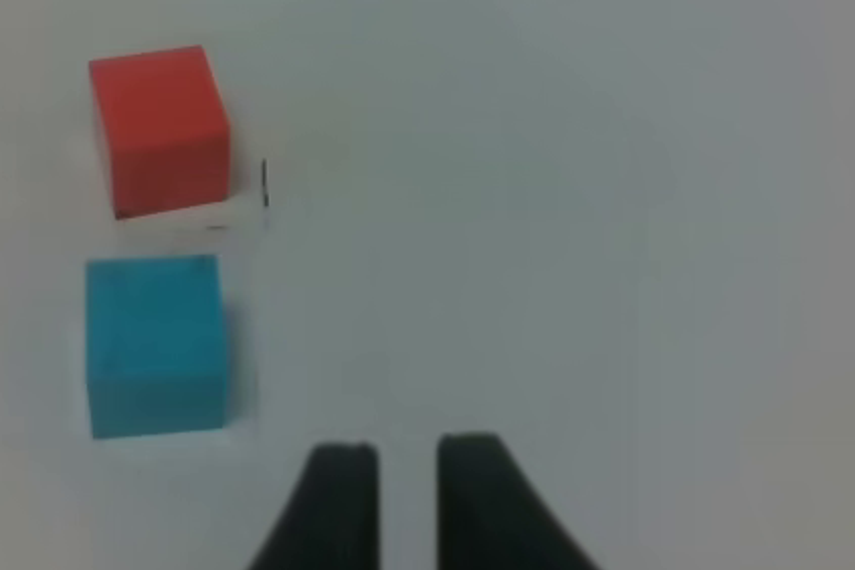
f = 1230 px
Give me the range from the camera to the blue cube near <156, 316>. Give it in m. ~0.364 m
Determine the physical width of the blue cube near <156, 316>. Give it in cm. ~4.0 cm
